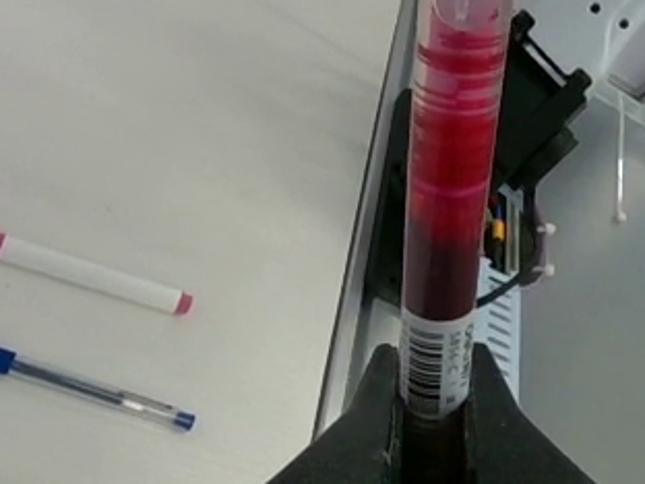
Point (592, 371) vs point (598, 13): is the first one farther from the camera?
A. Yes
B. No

A

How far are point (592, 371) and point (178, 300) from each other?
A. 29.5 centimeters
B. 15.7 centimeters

A

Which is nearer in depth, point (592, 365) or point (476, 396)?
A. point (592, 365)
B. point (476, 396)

B

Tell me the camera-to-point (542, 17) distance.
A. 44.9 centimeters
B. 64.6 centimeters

A

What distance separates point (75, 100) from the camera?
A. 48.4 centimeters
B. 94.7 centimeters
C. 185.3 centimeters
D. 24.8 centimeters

A

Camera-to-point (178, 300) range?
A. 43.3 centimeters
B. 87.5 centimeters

A

